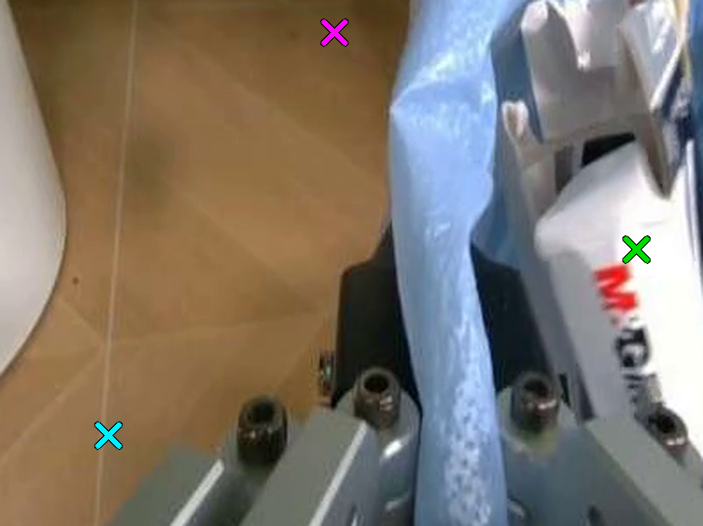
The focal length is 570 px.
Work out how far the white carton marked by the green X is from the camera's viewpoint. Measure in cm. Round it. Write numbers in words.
Ten centimetres
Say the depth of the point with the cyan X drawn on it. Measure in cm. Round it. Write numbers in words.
Fifty centimetres
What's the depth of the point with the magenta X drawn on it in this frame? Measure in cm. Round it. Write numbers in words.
Seventy-eight centimetres
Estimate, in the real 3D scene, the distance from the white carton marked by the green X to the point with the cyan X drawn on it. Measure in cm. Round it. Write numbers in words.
Forty-nine centimetres
